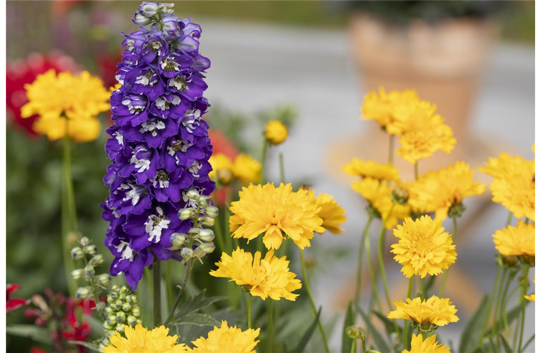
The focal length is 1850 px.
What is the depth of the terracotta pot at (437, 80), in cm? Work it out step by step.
Endpoints: (423, 22), (423, 169)
True size ≈ 21.2 cm
Apparent size = 169 - 22 = 147 px
Distance from the camera = focal length · true size / apparent size = 1850 · 21.2 / 147 = 266.8 cm
